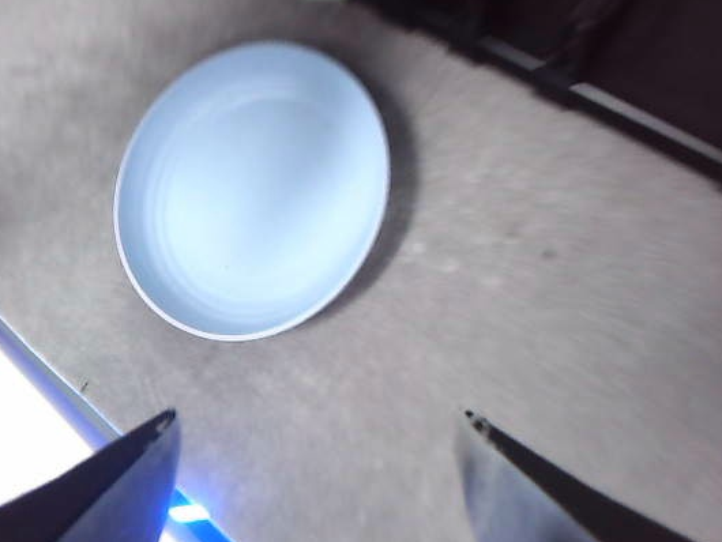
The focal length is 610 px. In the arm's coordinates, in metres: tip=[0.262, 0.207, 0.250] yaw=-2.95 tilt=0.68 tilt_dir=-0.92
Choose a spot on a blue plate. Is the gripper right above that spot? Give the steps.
Blue plate: pixel (255, 173)
Going straight down, the gripper lands at: (462, 441)
Offset right in the image ≈ -0.133 m
Offset up in the image ≈ 0.179 m
Image right, in the arm's axes = (cos(yaw), sin(yaw)) = (cos(-2.95), sin(-2.95)) = (-0.982, -0.190)
Image up, in the arm's axes = (-sin(yaw), cos(yaw)) = (0.190, -0.982)
Move = offset right × image right + offset up × image up = -0.133 × (-0.982, -0.190) + 0.179 × (0.190, -0.982) = (0.165, -0.151) m
Target = tip + move = (0.262, 0.207) + (0.165, -0.151) = (0.427, 0.056) m
Distance to move = √(0.165² + (-0.151)²) = 0.224 m
Lined up (within 0.02 m)? 0.224 ≥ 0.02, so no
